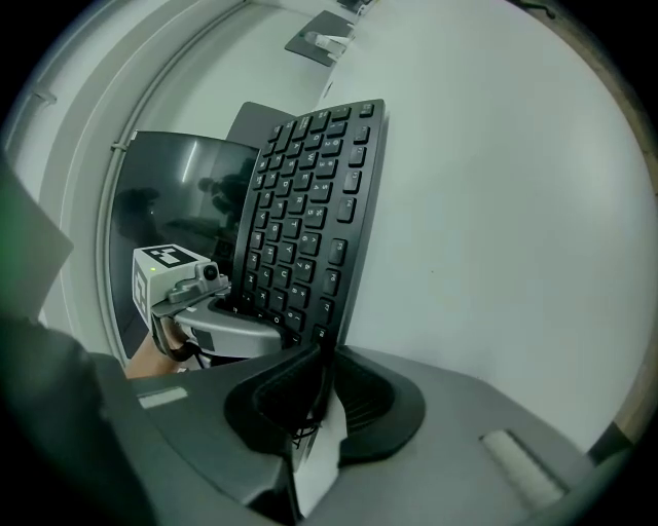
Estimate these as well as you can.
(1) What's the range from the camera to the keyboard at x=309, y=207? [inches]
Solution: 4.6 in.
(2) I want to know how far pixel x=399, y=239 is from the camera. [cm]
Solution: 8.0 cm.
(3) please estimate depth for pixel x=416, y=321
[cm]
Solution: 6.5 cm.
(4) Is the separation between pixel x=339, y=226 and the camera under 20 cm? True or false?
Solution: True.
